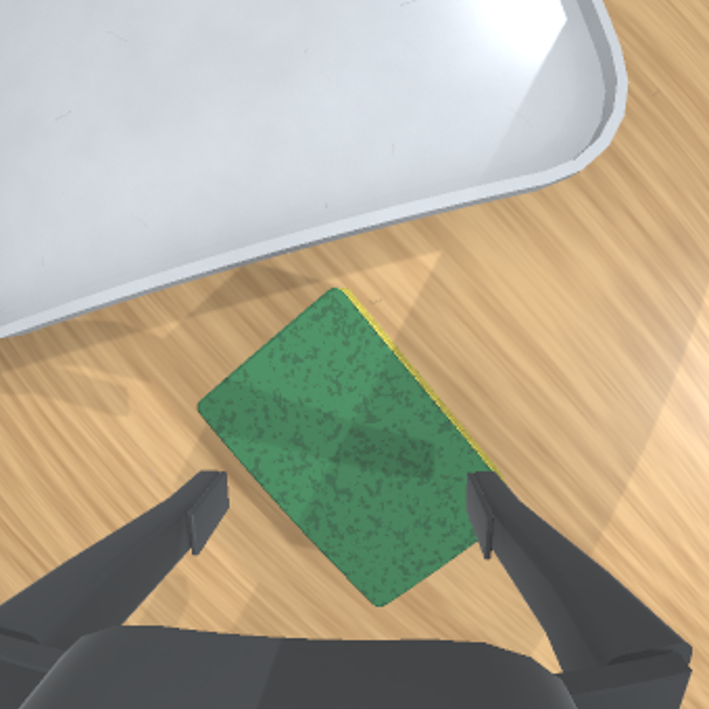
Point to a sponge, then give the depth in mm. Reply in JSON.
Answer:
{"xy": [351, 447], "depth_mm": 176}

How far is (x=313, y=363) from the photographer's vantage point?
0.570 ft

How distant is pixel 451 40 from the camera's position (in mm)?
189

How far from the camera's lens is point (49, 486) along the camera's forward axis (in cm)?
22.7

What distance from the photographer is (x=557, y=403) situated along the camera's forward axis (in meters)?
0.21

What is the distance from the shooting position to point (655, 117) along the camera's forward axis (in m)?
0.19

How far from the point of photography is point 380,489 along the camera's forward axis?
0.18 meters

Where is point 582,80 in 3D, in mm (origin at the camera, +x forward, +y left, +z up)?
(187, -90, 107)

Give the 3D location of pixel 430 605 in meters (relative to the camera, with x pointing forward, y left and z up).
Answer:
(0.221, -0.032, -0.108)

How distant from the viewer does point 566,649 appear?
0.266 feet

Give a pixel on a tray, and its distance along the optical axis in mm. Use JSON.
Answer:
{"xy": [236, 26], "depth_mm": 194}

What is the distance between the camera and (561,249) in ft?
0.65
